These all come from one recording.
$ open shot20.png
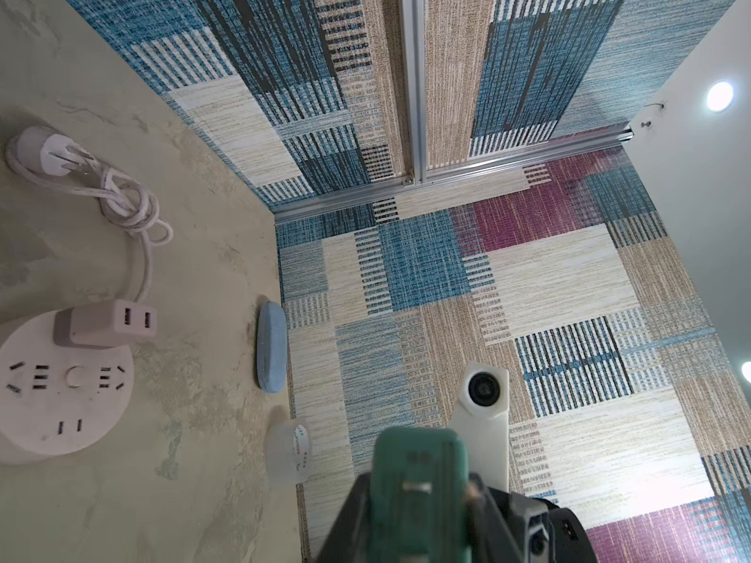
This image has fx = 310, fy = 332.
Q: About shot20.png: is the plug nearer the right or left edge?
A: left
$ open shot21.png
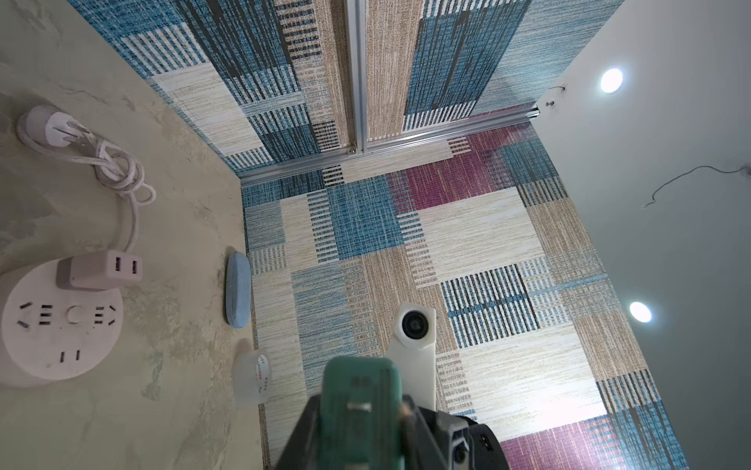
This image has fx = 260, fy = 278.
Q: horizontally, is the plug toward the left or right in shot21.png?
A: left
